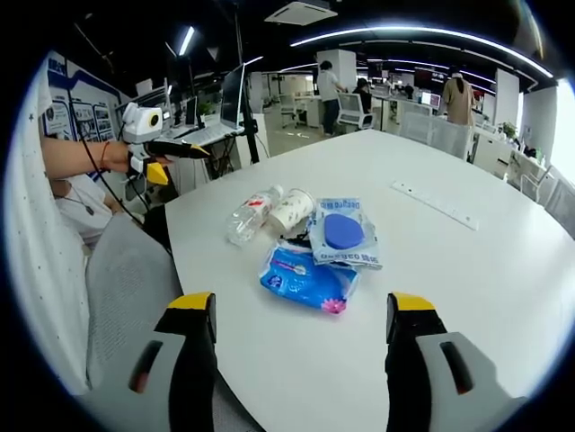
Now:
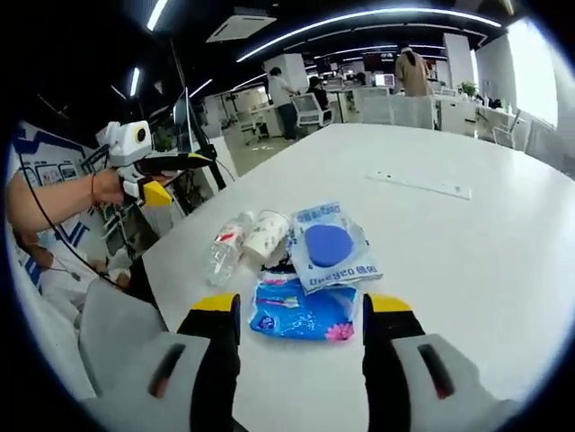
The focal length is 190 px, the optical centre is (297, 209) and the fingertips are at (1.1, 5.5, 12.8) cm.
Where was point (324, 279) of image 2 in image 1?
[333, 256]
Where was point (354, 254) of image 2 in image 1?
[362, 245]
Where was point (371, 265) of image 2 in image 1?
[374, 257]
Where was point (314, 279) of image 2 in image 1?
[325, 254]
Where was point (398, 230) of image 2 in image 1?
[405, 237]
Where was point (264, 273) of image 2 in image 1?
[282, 241]
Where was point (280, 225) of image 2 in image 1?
[306, 205]
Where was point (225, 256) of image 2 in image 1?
[250, 220]
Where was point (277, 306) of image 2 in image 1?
[287, 270]
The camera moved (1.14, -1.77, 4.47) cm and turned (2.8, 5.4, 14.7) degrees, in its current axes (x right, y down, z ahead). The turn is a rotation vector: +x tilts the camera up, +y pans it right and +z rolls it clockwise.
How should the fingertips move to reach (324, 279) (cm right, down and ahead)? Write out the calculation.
Match in image 1: (333, 256)
Lens distortion: too large to triangulate
Estimated depth ≈ 21.8 cm
Right of the camera ≈ 3.3 cm
Down from the camera ≈ 8.5 cm
From the fingertips = (right, down, depth) - fingertips = (3.3, 8.5, 21.8) - (1.1, 5.5, 12.8) = (2.2, 3.0, 9.0) cm
Between the fingers? no
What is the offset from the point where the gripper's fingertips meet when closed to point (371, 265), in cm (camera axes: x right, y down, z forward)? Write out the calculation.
Match in image 1: (374, 257)
Lens distortion: too large to triangulate
Estimated depth ≈ 22.9 cm
Right of the camera ≈ 9.8 cm
Down from the camera ≈ 7.4 cm
From the fingertips = (right, down, depth) - fingertips = (9.8, 7.4, 22.9) - (1.1, 5.5, 12.8) = (8.7, 1.9, 10.1) cm
Between the fingers? no
